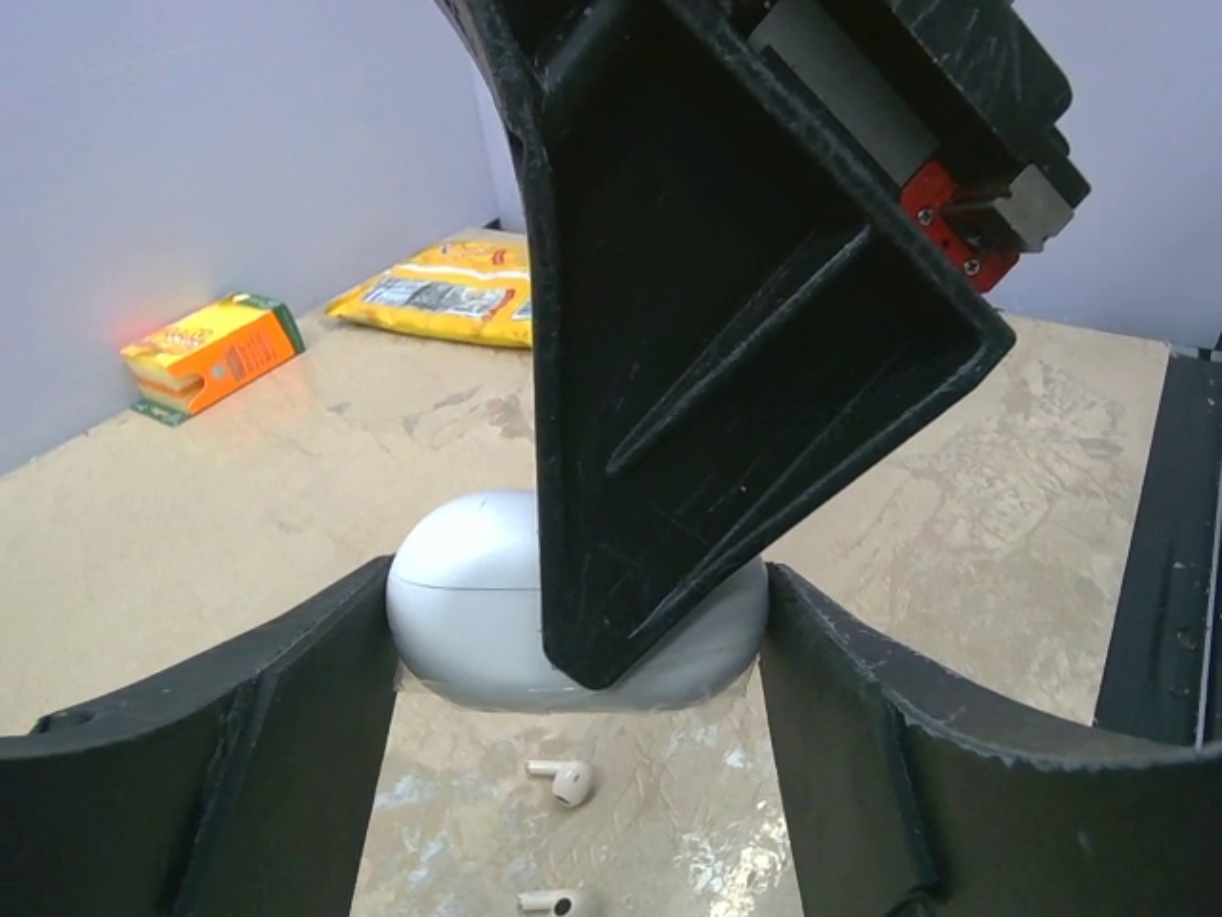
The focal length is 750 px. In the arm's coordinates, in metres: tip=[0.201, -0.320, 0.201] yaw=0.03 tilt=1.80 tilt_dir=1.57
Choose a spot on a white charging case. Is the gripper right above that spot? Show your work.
White charging case: pixel (464, 572)
Going straight down, the gripper lands: below the picture
Gap right in the picture ≈ -0.015 m
Gap up in the picture ≈ -0.019 m (measured in the arm's xy plane; from this camera angle, the point appears above the landing spot)
Picture right, in the arm's axes = (cos(yaw), sin(yaw)) = (cos(0.03), sin(0.03)) = (1.000, 0.030)
Picture up, in the arm's axes = (-sin(yaw), cos(yaw)) = (-0.030, 1.000)
Move = gap right × picture right + gap up × picture up = -0.015 × (1.000, 0.030) + (-0.019) × (-0.030, 1.000) = (-0.014, -0.019) m
New position = tip + move = (0.201, -0.320) + (-0.014, -0.019) = (0.187, -0.339) m
Length of the move = √((-0.014)² + (-0.019)²) = 0.024 m
Lined up (within 0.02 m)? 0.024 ≥ 0.02, so no
